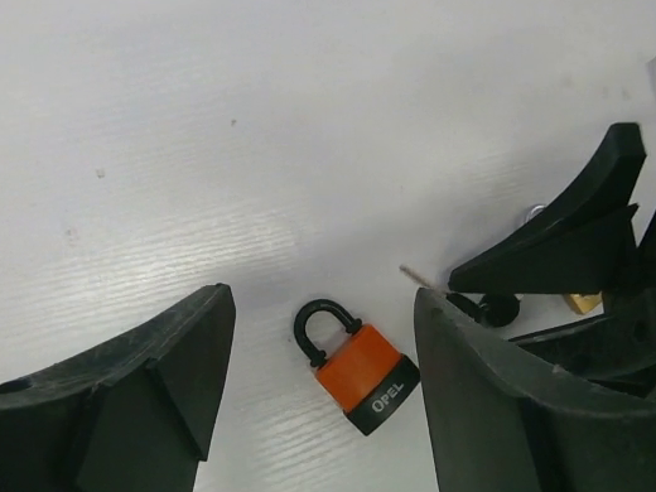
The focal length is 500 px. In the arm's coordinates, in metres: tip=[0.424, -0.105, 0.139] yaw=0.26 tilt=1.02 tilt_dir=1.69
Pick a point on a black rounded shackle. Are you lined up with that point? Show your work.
Black rounded shackle: pixel (352, 324)
Where the gripper would land if it went straight down: (280, 294)
Offset right in the image ≈ 0.039 m
Offset up in the image ≈ -0.017 m
Image right, in the arm's axes = (cos(yaw), sin(yaw)) = (cos(0.26), sin(0.26)) = (0.966, 0.257)
Image up, in the arm's axes = (-sin(yaw), cos(yaw)) = (-0.257, 0.966)
Move = offset right × image right + offset up × image up = 0.039 × (0.966, 0.257) + (-0.017) × (-0.257, 0.966) = (0.042, -0.006) m
New position = tip + move = (0.424, -0.105) + (0.042, -0.006) = (0.466, -0.111) m
Distance to move = √(0.042² + (-0.006)²) = 0.042 m
Lined up (within 0.02 m)? 0.042 ≥ 0.02, so no
